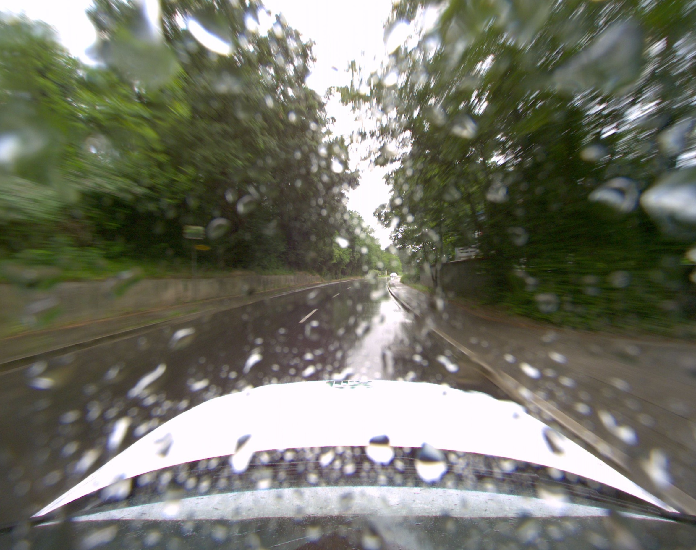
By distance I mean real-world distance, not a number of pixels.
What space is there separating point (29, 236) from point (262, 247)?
1146cm

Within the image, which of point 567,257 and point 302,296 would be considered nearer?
point 567,257

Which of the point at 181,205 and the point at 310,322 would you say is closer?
the point at 310,322

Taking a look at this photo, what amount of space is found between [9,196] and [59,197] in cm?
91

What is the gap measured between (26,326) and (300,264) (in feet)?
89.2

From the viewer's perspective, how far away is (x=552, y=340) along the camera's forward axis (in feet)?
19.5

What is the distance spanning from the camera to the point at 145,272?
10391mm

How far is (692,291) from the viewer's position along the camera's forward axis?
7.57 m

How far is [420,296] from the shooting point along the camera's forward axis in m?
15.8

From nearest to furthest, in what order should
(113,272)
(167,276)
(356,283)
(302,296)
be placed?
(113,272), (167,276), (302,296), (356,283)

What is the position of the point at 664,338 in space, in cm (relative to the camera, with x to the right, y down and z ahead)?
(729, 144, 670)

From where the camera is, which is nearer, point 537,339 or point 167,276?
point 537,339

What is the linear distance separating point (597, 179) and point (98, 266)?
45.2 ft

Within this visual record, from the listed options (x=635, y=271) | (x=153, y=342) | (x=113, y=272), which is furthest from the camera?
(x=153, y=342)

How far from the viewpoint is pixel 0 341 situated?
5777 millimetres

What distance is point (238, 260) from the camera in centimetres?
1970

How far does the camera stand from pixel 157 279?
10.8 metres

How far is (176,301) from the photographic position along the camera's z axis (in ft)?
38.9

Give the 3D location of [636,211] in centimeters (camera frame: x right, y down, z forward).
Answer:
(772, -168, 776)

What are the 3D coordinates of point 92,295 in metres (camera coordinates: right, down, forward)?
(-7.32, 0.58, 8.12)

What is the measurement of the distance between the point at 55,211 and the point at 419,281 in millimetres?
26288

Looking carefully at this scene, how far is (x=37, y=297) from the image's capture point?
6695 millimetres

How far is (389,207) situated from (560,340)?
772 cm
